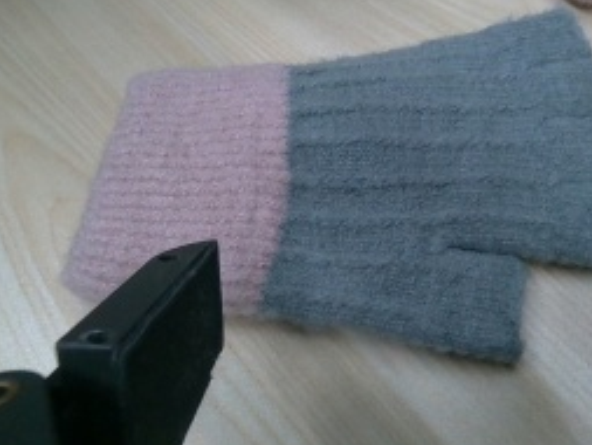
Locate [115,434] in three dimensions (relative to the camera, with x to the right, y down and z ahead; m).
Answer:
(-0.022, 0.026, 0.065)

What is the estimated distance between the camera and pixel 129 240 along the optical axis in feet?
0.467

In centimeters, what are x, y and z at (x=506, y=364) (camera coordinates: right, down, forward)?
(5.2, 3.5, 12.0)

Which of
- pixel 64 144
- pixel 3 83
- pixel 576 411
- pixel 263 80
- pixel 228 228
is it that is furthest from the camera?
pixel 3 83

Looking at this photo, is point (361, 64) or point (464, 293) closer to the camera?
point (464, 293)

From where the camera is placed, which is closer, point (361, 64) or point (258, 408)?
point (258, 408)

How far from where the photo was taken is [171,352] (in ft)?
0.250

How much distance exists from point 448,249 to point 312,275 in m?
0.036

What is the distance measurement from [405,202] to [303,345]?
0.047 meters

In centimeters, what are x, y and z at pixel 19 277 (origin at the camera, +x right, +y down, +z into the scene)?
(-8.0, 1.6, 15.9)

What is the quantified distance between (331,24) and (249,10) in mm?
34

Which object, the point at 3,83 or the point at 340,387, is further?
the point at 3,83

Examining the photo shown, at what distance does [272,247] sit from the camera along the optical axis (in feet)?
0.448

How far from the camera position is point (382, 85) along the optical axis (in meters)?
0.153

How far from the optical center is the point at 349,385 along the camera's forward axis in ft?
0.412

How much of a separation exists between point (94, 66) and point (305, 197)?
109 millimetres

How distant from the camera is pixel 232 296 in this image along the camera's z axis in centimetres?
13.3

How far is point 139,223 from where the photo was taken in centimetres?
14.5

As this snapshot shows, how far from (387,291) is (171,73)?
0.101 meters

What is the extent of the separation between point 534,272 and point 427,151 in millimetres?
45

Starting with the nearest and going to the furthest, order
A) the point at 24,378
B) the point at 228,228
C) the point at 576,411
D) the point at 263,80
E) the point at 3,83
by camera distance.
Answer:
the point at 24,378 → the point at 576,411 → the point at 228,228 → the point at 263,80 → the point at 3,83

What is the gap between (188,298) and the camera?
0.081m

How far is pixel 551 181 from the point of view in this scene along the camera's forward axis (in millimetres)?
134
